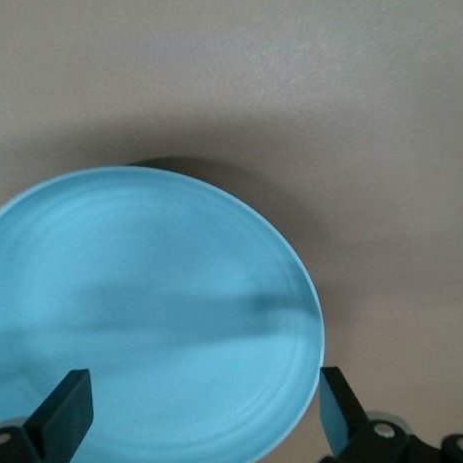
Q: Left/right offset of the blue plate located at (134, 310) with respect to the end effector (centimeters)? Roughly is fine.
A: 5 centimeters left
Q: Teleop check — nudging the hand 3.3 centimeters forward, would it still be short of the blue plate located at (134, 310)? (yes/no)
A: Yes
